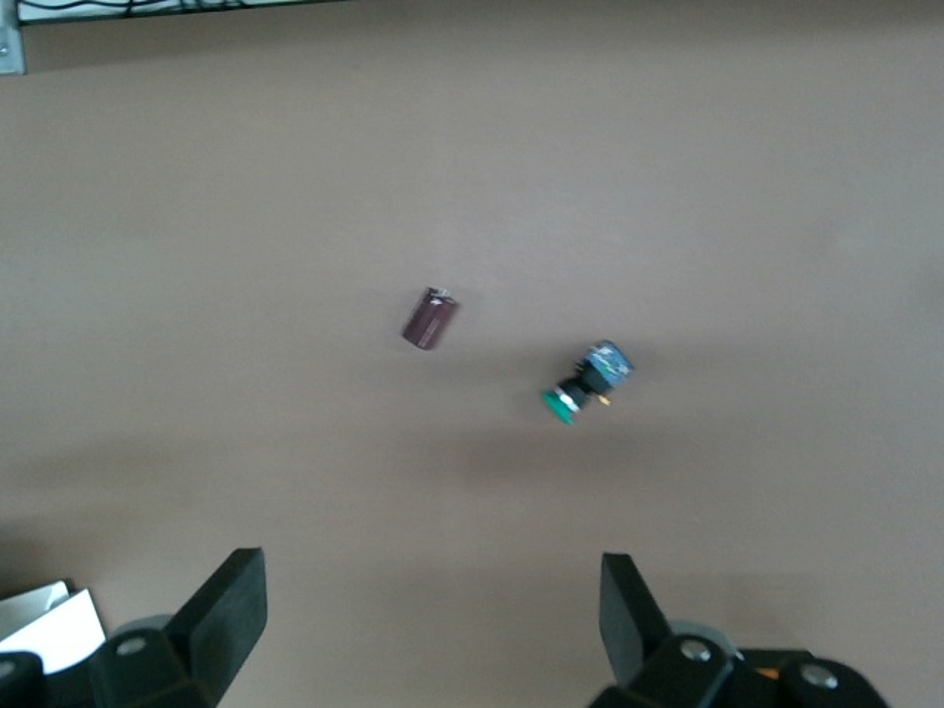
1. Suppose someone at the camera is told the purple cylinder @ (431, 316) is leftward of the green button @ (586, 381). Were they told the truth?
yes
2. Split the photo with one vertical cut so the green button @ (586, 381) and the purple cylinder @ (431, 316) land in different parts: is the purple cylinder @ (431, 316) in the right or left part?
left
